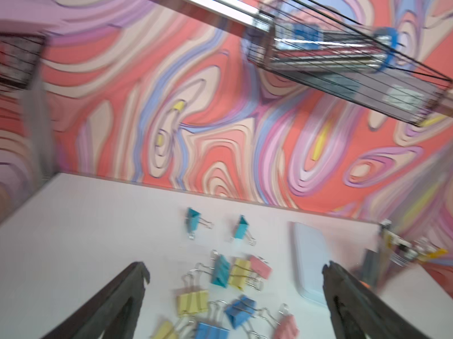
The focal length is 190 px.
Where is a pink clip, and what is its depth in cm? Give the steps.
Position in the image: (259, 264)
Edges: (249, 259), (270, 273)
Size in the image = √((270 − 249)² + (273 − 259)²) = 25 px
Actual size ≈ 5.3 cm
Depth = focal length × actual size ÷ size in the image = 190 × 5.3 ÷ 25 = 40.3 cm
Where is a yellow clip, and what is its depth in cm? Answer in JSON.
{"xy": [240, 272], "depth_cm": 39.3}
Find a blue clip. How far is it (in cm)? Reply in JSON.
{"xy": [240, 311], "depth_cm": 33.6}
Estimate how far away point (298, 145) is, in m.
0.593
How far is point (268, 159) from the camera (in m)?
0.605
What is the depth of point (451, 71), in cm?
52.7
